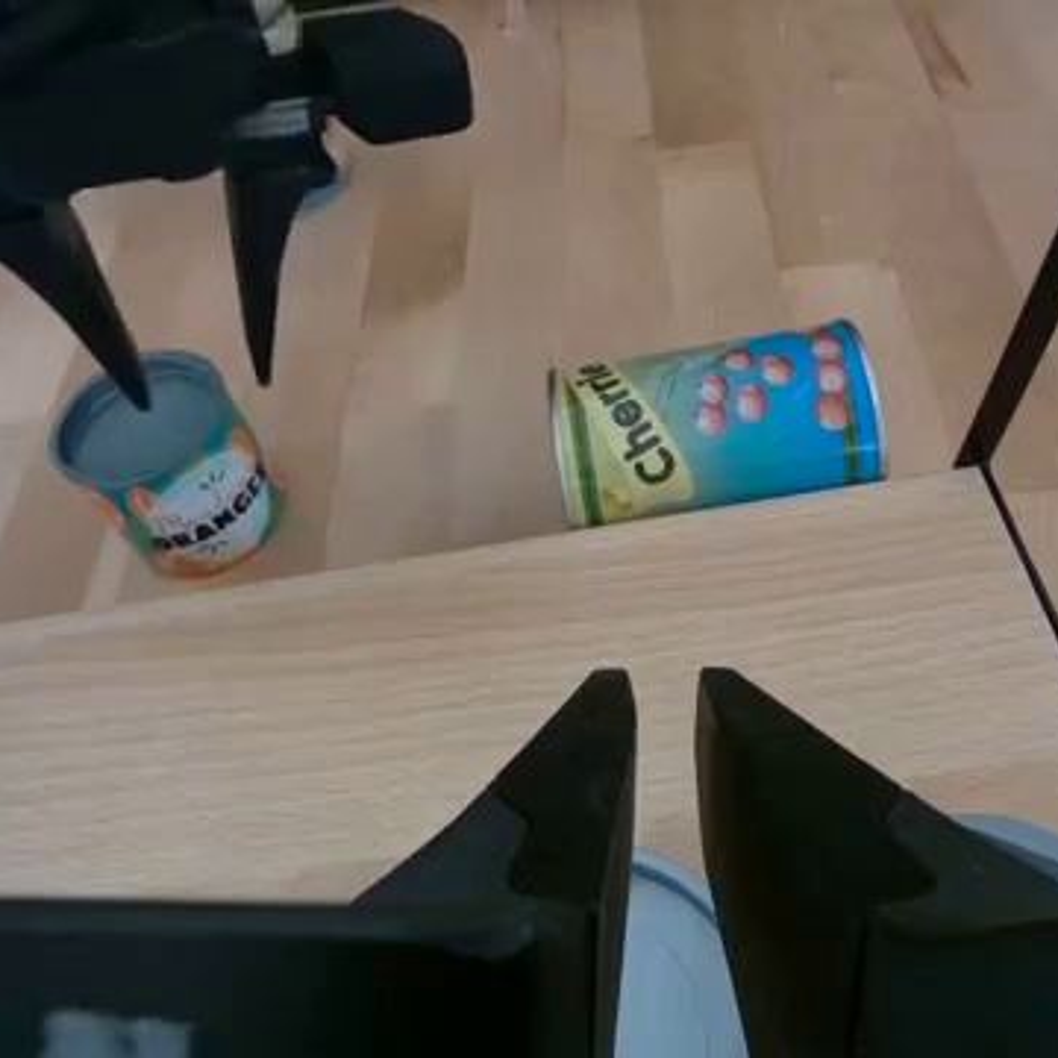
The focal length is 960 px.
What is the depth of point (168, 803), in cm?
26.0
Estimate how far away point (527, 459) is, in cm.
37.1
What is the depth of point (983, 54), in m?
0.486
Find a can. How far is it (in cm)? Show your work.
Location: (742, 421)
Edges: (558, 449), (880, 397)
Apparent size = √((880 - 558)² + (449 - 397)²) = 326 px
Actual size ≈ 9.8 cm
Distance from the camera = focal length · actual size / apparent size = 960 · 9.8 / 326 = 28.9 cm
